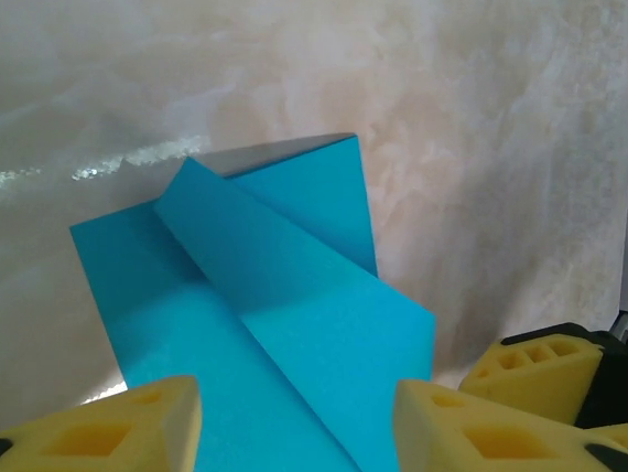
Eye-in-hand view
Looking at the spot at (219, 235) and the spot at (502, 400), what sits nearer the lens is the spot at (219, 235).
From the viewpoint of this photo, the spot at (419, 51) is 17 cm away.
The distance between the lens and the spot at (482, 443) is 7 cm.
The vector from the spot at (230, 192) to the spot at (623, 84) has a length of 44 cm.
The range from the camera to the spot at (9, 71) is 8 cm.
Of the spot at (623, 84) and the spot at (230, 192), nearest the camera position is the spot at (230, 192).
